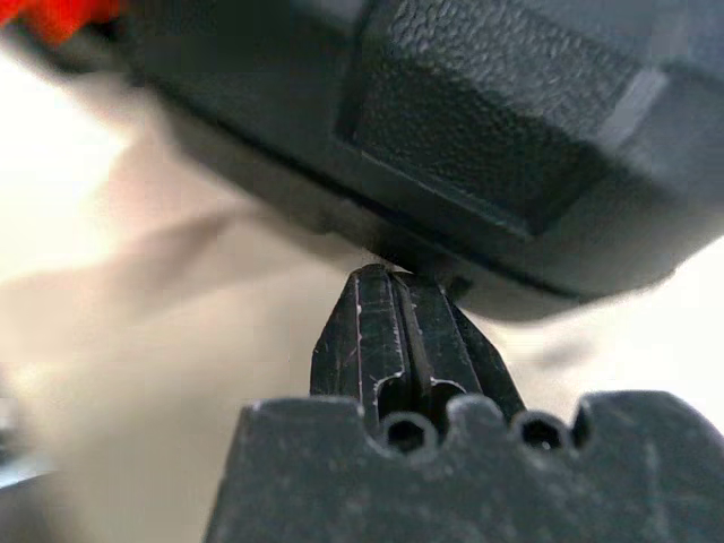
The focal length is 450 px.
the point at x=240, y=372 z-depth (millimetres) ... 89
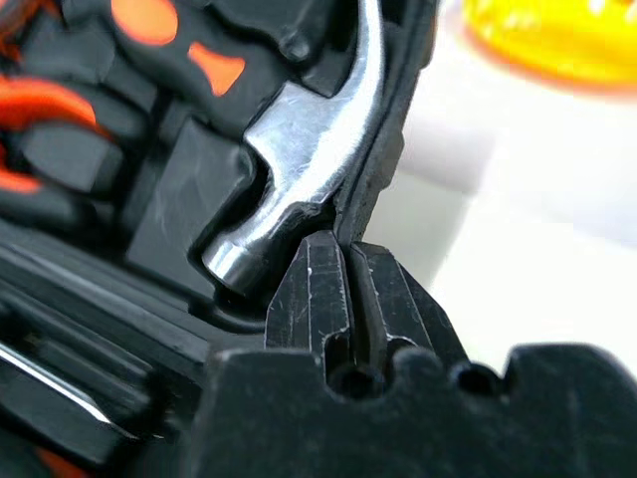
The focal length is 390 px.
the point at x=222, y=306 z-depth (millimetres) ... 126
